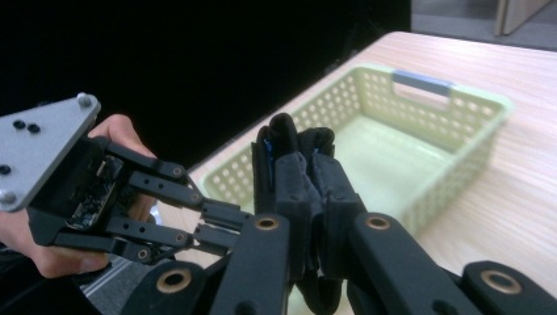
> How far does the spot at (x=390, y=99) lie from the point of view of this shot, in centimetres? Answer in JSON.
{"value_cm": 40.0}
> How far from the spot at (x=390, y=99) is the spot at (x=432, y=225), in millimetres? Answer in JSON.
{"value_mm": 183}
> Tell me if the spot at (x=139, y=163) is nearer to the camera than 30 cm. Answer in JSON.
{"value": true}
